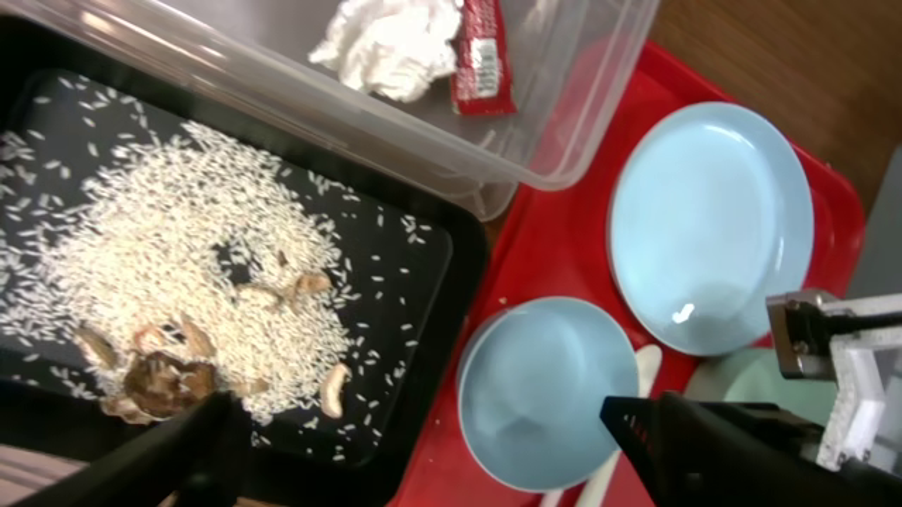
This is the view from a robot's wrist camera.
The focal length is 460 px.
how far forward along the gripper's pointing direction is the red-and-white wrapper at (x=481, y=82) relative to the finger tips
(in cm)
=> 22.2 centimeters
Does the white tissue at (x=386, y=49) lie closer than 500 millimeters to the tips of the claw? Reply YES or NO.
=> YES
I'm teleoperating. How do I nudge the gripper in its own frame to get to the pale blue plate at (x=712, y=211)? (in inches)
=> right 8.0 inches, then down 2.1 inches, then forward 10.4 inches
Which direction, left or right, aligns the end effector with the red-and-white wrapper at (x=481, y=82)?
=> right
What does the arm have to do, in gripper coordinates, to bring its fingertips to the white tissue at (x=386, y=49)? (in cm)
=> left 3.6 centimeters, then up 6.3 centimeters, then forward 20.6 centimeters
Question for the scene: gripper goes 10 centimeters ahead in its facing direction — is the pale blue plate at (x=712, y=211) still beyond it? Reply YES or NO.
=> YES
